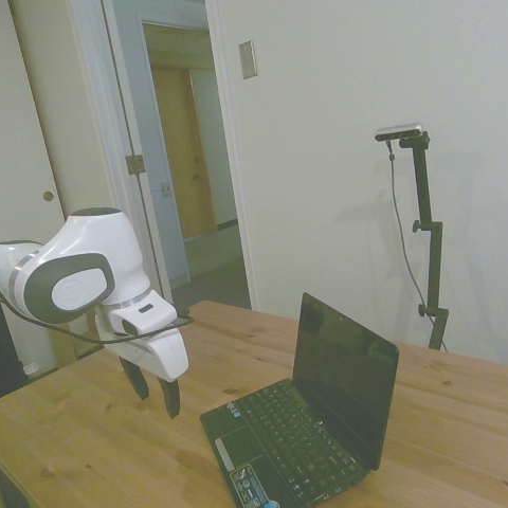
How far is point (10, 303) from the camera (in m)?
0.55
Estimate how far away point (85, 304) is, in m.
0.54
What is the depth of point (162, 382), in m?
0.64
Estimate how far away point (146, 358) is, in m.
0.63
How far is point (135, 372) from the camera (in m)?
0.72
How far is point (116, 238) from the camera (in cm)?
57.7
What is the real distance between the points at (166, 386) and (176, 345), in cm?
8.8
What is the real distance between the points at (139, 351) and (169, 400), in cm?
9.5
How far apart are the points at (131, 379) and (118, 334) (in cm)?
12.6
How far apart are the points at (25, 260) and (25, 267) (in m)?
0.02
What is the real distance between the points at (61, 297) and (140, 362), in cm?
18.5
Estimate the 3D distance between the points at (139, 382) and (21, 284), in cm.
29.4
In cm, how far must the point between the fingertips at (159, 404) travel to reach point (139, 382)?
5.3
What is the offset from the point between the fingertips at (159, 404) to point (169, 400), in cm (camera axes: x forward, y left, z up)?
-5.1, -3.0, 2.5
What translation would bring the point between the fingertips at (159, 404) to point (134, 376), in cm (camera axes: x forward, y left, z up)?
0.5, 4.3, 4.7
